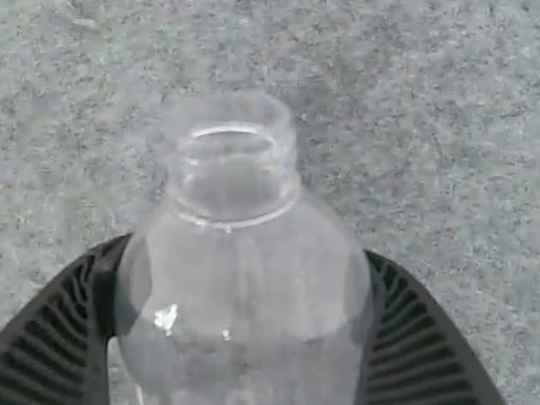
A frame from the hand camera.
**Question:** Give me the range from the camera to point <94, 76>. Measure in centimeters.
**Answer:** 29.7cm

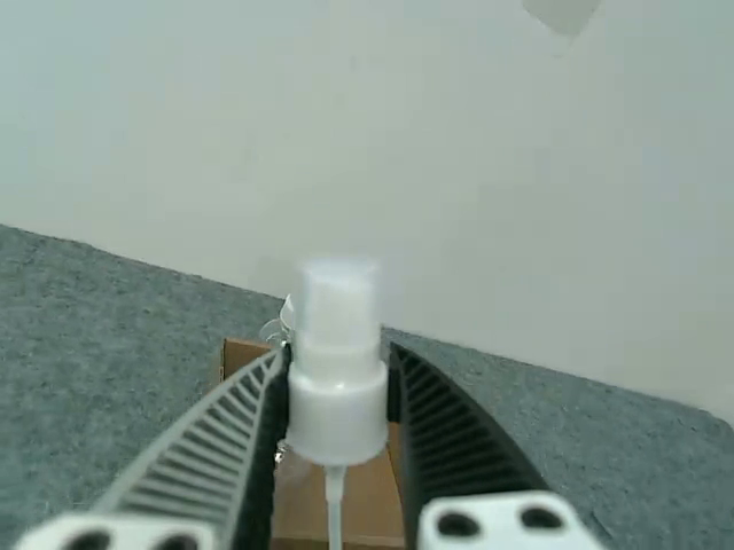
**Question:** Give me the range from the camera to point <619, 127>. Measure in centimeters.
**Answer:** 47.6cm

